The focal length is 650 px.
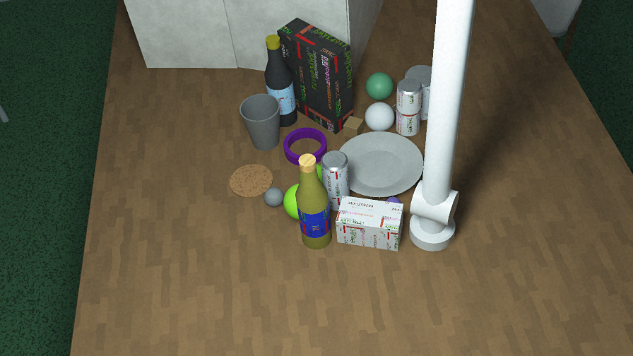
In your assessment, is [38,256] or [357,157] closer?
[357,157]

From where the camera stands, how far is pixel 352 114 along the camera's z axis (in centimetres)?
149.7

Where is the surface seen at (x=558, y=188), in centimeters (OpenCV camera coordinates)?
(49.8, 2.1, 134.1)

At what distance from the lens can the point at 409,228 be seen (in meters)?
1.28

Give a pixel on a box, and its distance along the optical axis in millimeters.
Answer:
(318, 73), 1385 millimeters

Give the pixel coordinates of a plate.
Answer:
(382, 164)

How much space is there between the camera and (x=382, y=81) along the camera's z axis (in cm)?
150.1

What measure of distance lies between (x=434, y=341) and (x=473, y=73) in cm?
72.3

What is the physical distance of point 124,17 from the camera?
6.085ft

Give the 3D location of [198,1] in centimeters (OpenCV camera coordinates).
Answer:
(-27.4, -41.3, 152.0)

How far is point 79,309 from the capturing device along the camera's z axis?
4.064ft

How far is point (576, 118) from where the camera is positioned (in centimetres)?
146.5

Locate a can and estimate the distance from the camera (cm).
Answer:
(335, 177), 126.0 cm

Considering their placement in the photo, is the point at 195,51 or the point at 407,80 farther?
the point at 195,51

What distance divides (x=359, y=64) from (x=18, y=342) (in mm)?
1436

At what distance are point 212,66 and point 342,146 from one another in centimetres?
45.7

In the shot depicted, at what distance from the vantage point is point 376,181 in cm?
138.3

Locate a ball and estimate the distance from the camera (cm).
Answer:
(273, 196), 133.3 cm

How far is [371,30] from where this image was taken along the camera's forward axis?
1.73 m

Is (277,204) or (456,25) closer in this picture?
(456,25)

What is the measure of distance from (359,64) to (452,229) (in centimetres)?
57.0
